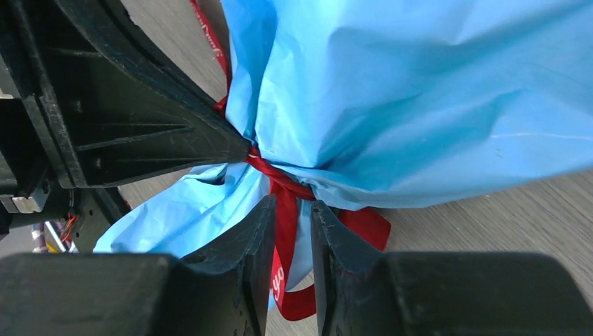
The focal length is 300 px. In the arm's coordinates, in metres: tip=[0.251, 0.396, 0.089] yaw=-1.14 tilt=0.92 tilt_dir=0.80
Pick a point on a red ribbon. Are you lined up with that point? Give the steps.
Red ribbon: at (363, 220)
Where the gripper would land, going straight down: (305, 198)
Gap right in the picture ≈ 0.023 m
Gap up in the picture ≈ -0.017 m
Picture right, in the arm's axes = (cos(yaw), sin(yaw)) = (cos(-1.14), sin(-1.14)) = (0.418, -0.909)
Picture up, in the arm's axes = (-sin(yaw), cos(yaw)) = (0.909, 0.418)
Move = gap right × picture right + gap up × picture up = 0.023 × (0.418, -0.909) + (-0.017) × (0.909, 0.418) = (-0.006, -0.028) m
New position = tip + move = (0.251, 0.396) + (-0.006, -0.028) = (0.245, 0.368) m
Distance to move = √((-0.006)² + (-0.028)²) = 0.029 m
Lined up (within 0.02 m)? 0.029 ≥ 0.02, so no
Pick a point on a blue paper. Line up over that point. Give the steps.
Blue paper: at (412, 103)
Where the gripper would land, going straight down: (305, 198)
Gap right in the picture ≈ 0.055 m
Gap up in the picture ≈ 0.045 m
Picture right, in the arm's axes = (cos(yaw), sin(yaw)) = (cos(-1.14), sin(-1.14)) = (0.418, -0.909)
Picture up, in the arm's axes = (-sin(yaw), cos(yaw)) = (0.909, 0.418)
Move = gap right × picture right + gap up × picture up = 0.055 × (0.418, -0.909) + 0.045 × (0.909, 0.418) = (0.064, -0.031) m
New position = tip + move = (0.251, 0.396) + (0.064, -0.031) = (0.315, 0.365) m
Distance to move = √(0.064² + (-0.031)²) = 0.071 m
Lined up already (within 0.02 m)? 0.071 ≥ 0.02, so no
